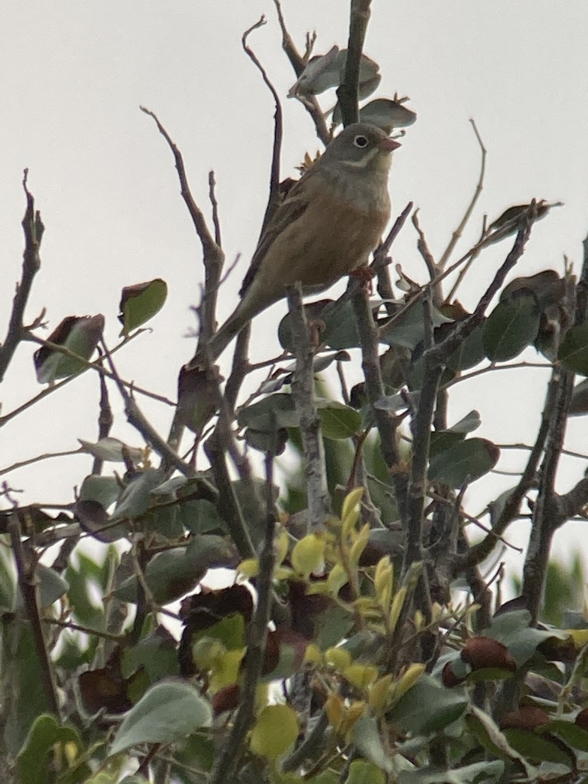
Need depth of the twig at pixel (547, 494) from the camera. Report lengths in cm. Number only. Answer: 81.1
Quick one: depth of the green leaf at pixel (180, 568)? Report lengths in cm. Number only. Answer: 79.6
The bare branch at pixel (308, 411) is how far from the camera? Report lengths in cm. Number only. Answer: 81.9
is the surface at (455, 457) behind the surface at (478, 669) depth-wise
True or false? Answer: True
